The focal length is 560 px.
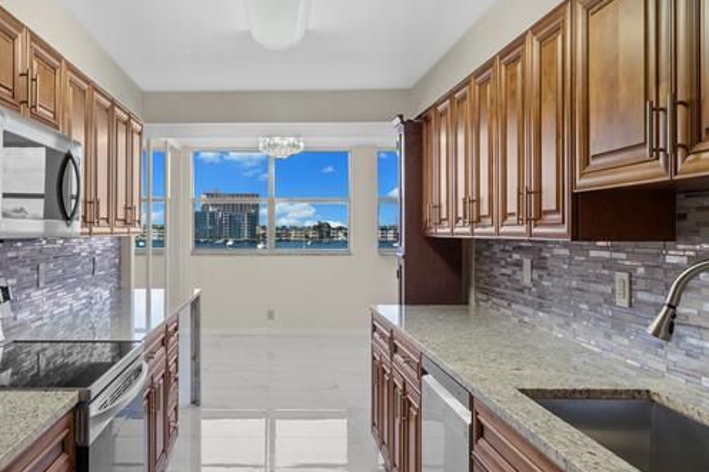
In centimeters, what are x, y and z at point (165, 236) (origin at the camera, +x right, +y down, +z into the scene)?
(-220, 1, 622)

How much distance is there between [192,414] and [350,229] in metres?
3.77

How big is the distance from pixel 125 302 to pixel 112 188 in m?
0.81

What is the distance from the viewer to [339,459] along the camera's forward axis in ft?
11.1

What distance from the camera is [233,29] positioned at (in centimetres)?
319

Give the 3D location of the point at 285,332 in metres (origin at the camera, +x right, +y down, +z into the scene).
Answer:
(-0.92, 1.23, 7.16)

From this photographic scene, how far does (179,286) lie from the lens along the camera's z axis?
6738mm

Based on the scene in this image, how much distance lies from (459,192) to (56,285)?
230 cm

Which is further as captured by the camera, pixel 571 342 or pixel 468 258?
pixel 468 258

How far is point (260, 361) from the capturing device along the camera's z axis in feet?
18.9

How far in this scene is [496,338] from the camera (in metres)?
2.63

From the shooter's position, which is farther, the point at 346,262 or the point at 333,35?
the point at 346,262

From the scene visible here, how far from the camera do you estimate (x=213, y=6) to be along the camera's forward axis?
9.31 feet

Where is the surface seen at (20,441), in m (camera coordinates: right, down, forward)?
(-0.77, 0.48, 1.21)

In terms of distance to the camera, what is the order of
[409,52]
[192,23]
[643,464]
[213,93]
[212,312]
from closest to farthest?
1. [643,464]
2. [192,23]
3. [409,52]
4. [213,93]
5. [212,312]

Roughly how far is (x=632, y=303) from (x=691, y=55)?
3.37 feet

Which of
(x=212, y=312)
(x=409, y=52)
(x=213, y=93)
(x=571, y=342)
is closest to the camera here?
(x=571, y=342)

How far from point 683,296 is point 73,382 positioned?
1.94 meters

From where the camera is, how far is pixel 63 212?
206 cm

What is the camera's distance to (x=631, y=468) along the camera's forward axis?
4.19 feet

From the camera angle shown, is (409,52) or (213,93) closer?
(409,52)

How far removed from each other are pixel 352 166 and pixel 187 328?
3.95 metres

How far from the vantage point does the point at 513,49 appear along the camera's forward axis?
2453 mm
